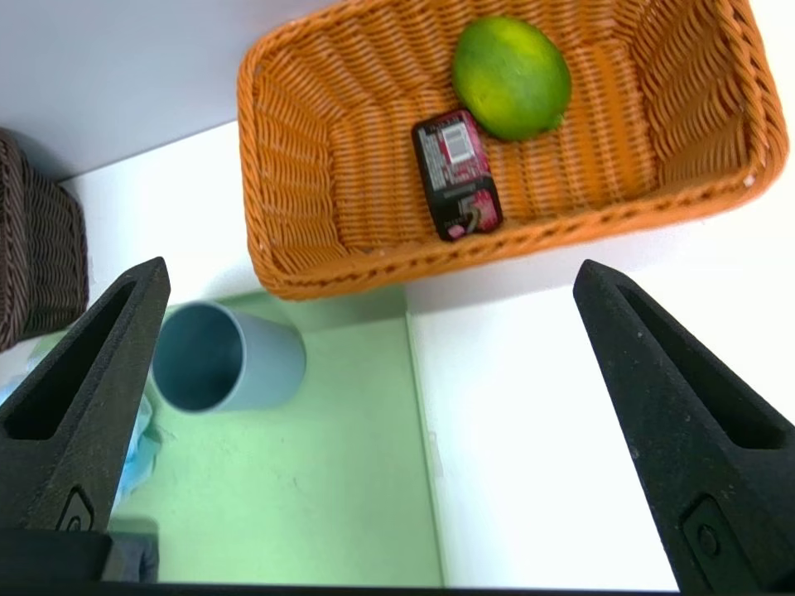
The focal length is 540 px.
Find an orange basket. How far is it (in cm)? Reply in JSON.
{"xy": [353, 157], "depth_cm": 42.6}
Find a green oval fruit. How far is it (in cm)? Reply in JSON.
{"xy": [512, 77], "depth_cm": 32.7}
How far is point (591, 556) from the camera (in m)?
0.33
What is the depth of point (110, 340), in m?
0.09
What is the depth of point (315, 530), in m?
0.40
